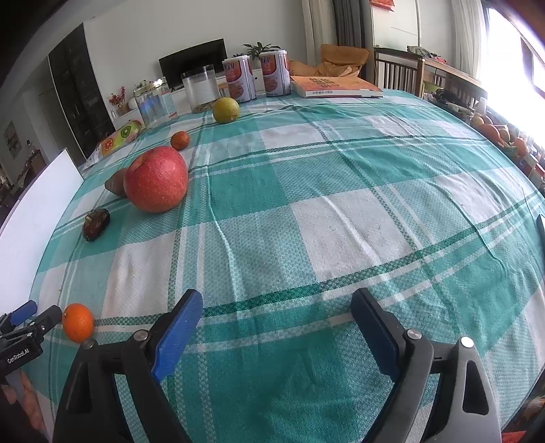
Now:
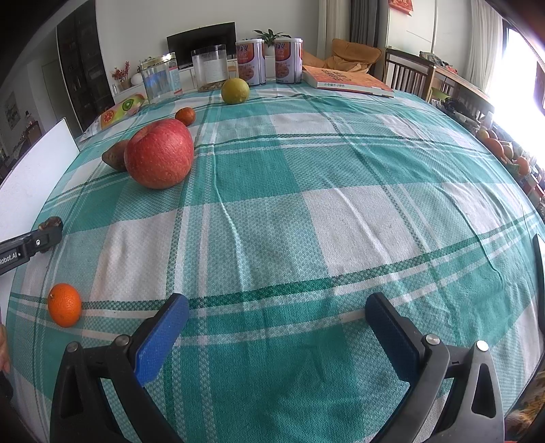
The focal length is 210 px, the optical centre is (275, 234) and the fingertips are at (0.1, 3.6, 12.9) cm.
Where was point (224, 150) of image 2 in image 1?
[217, 170]
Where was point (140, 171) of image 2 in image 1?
[139, 198]
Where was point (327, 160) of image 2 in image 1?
[315, 169]
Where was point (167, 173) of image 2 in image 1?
[163, 197]
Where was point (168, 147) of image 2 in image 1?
[162, 173]
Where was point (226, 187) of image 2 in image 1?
[219, 206]
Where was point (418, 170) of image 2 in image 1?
[408, 167]
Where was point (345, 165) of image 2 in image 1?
[333, 172]
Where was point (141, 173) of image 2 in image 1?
[140, 200]
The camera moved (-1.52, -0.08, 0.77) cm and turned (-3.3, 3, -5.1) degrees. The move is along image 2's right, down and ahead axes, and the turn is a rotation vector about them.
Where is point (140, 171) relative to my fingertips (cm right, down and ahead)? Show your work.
Match in image 1: (139, 198)
Lens distortion: large, but it has little effect on this depth
Corrected for the turn = (139, 198) rotated by (3.3, -3, 5.1) degrees = (125, 171)
Shift in x = 125 - 140 = -15 px
Pixels from centre = 125 - 275 = -150 px
Depth = (focal length · move right - pixels from centre · move ahead) / shift = (210 · (-1.52) - (-150) · 0.77) / (-15) = (-319.2 - (-115.5)) / (-15) = -203.7 / (-15) = 13.6 cm
Right of the camera ≈ -10.7 cm
Down from the camera ≈ -4.9 cm
From the fingertips = (right, down, depth) - fingertips = (-10.7, -4.9, 13.6) - (0.1, 3.6, 12.9) = (-10.8, -8.5, 0.7) cm
Would closing now pinch that exact spot? no
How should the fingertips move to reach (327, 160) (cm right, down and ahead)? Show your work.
Match in image 1: (315, 169)
Lens distortion: too large to triangulate
Depth by eye ≈ 19.3 cm
Right of the camera ≈ 5.1 cm
Down from the camera ≈ -7.3 cm
From the fingertips = (right, down, depth) - fingertips = (5.1, -7.3, 19.3) - (0.1, 3.6, 12.9) = (5.0, -10.9, 6.4) cm
Would closing now pinch that exact spot? no
